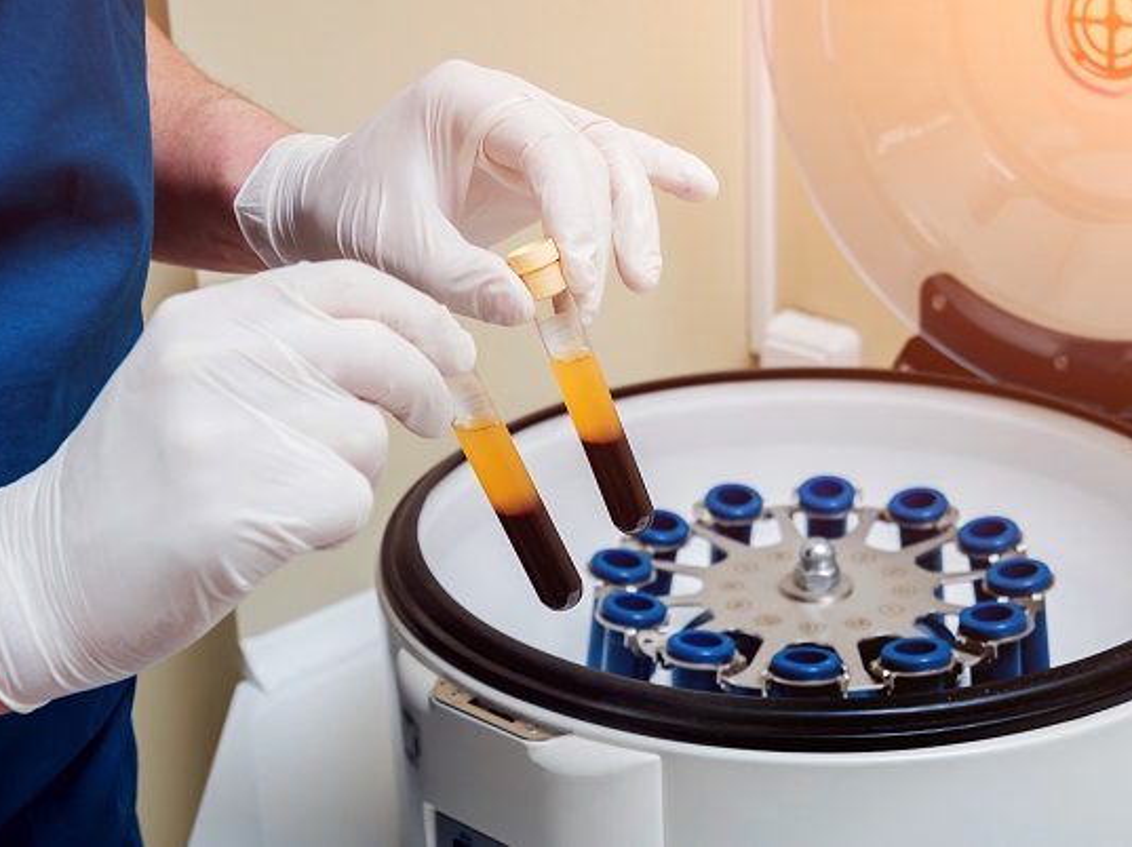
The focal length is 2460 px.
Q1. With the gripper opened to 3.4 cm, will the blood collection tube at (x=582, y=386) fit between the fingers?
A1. yep

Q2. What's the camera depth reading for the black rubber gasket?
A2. 80.7 cm

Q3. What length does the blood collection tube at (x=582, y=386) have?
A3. 10.1 cm

